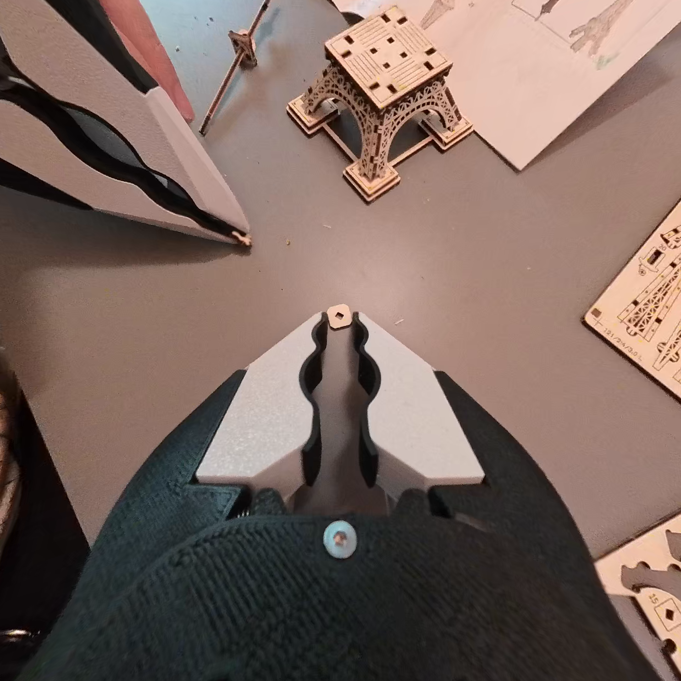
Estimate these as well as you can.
Next, the distance between pixel (x=116, y=311) and pixel (x=274, y=25).
(1) 10.7 cm (2) 21.9 cm
2
What's the z-distance of pixel (x=121, y=304) from the camera?
(1) 8.4 cm (2) 29.3 cm (3) 55.0 cm (4) 15.7 cm
4
please estimate depth for the small square washer at (x=339, y=315)
(1) 4.5 cm (2) 8.4 cm (3) 15.7 cm (4) 2.4 cm
3
